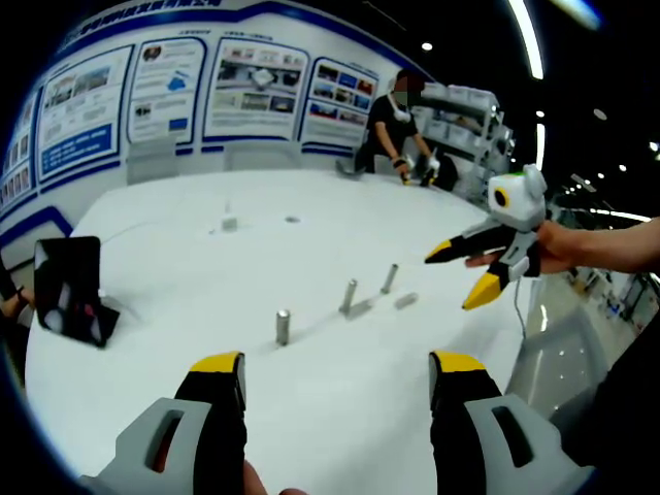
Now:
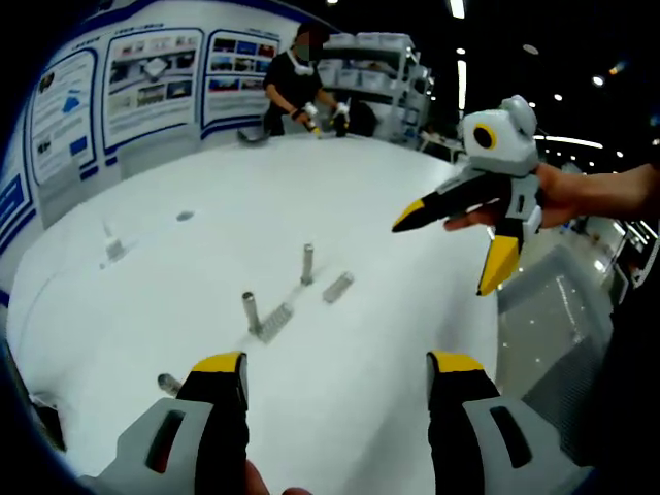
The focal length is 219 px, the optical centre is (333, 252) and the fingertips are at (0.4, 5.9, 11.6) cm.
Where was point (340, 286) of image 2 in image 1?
[407, 301]
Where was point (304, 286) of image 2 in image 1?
[382, 294]
